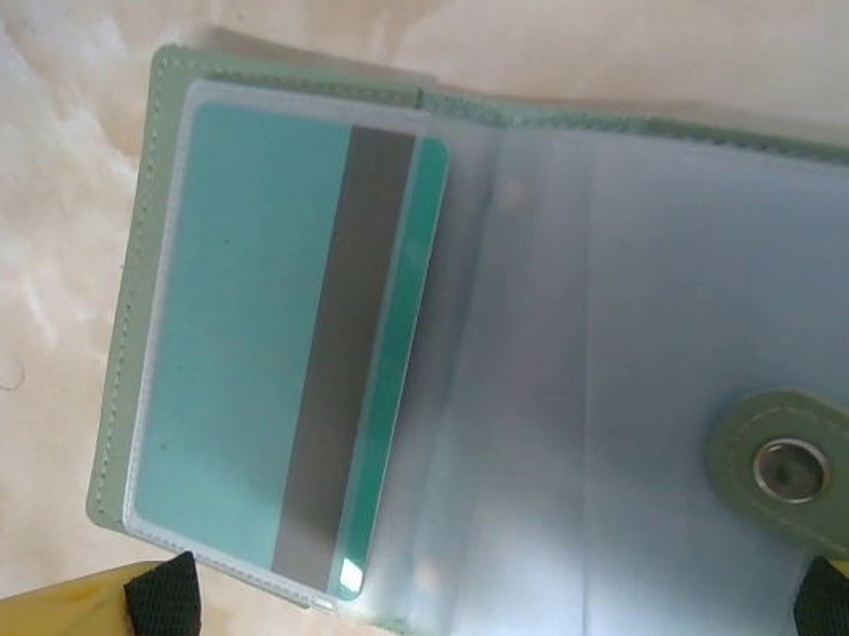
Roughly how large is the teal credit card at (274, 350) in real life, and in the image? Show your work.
Actual size ≈ 8.9 cm
Edges: (232, 563), (321, 118)
Apparent size = √((321 − 232)² + (563 − 118)²) = 454 px
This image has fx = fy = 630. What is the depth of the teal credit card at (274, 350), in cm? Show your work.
Distance = focal length × actual size ÷ apparent size = 630 × 8.9 ÷ 454 = 12.4 cm
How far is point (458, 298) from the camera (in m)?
0.107
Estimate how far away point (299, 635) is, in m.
0.138
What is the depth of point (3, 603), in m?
0.077
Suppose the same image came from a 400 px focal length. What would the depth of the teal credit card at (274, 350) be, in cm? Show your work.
Distance = focal length × actual size ÷ apparent size = 400 × 8.9 ÷ 454 = 7.8 cm
